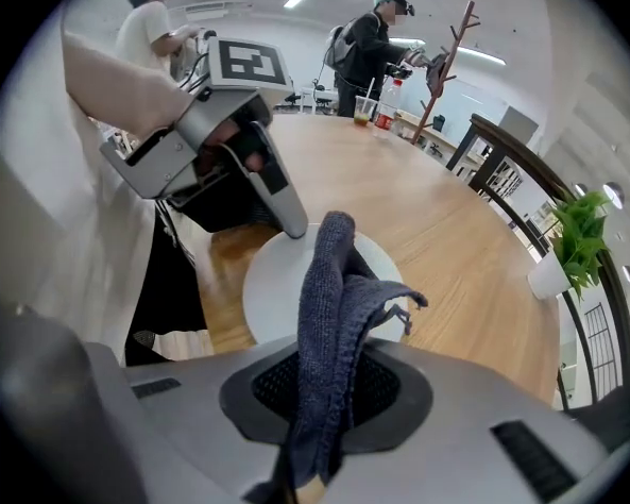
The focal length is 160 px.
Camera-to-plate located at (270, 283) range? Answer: 5.5 inches.
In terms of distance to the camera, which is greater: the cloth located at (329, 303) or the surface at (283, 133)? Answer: The surface at (283, 133).
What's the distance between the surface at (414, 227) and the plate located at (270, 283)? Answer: 8.8 inches.
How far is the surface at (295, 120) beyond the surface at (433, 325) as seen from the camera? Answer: 13.8 inches.
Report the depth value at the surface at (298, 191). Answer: 9.4 inches.
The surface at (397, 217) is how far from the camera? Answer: 9.1 inches.
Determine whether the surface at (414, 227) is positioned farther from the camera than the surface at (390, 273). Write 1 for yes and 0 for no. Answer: 1
